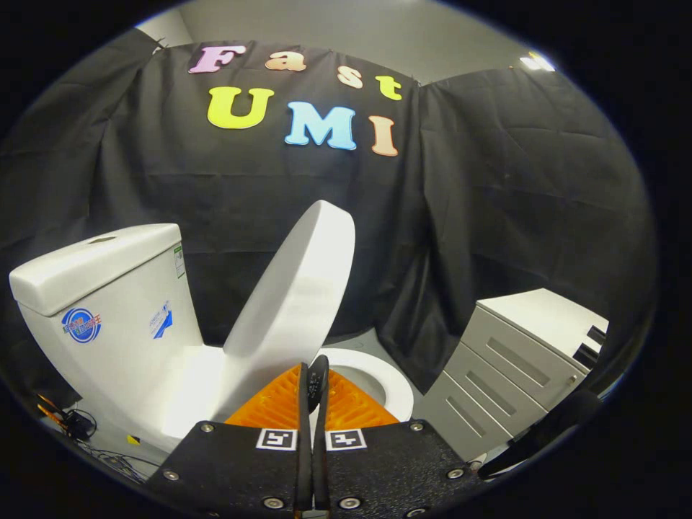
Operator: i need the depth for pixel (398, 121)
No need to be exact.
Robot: 119 centimeters.
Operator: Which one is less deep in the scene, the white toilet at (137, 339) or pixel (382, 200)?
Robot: The white toilet at (137, 339).
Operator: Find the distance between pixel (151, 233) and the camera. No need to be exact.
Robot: 25 centimeters.
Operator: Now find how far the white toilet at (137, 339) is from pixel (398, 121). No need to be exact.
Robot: 159 centimeters.
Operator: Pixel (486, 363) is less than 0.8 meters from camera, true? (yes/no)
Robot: Yes.
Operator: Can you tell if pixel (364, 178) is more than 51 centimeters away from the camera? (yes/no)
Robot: Yes.
